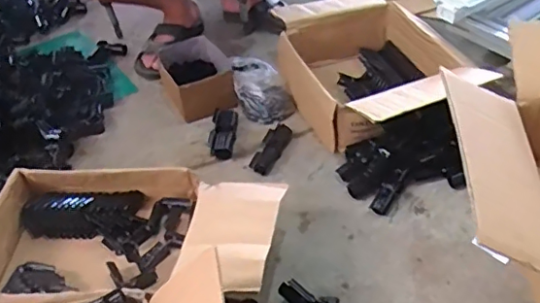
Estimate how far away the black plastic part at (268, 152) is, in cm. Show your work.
Edges: (286, 125), (255, 172)
Actual size ≈ 12.0 cm
Size in the image = √((286 − 255)² + (172 − 125)²) = 56 px
Focal length ≈ 560 px
Depth = focal length × actual size / size in the image = 560 × 12.0 / 56 = 120.0 cm
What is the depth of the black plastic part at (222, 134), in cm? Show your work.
Edges: (229, 109), (218, 159)
Actual size ≈ 11.4 cm
Size in the image = √((229 − 218)² + (159 − 109)²) = 51 px
Depth = focal length × actual size / size in the image = 560 × 11.4 / 51 = 125.2 cm
